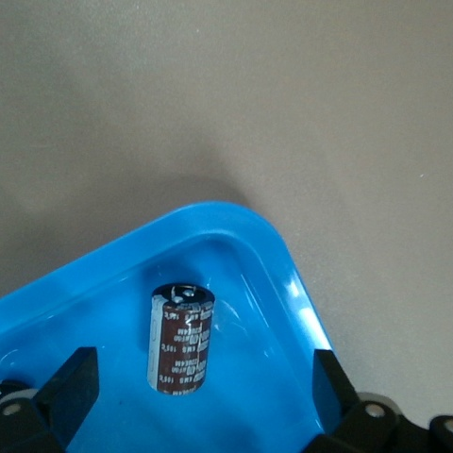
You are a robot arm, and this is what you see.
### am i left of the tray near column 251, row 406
yes

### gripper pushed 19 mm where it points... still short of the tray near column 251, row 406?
yes

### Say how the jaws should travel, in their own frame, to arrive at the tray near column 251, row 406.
right: 24 mm, down: 45 mm, forward: 45 mm

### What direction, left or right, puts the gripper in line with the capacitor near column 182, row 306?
left

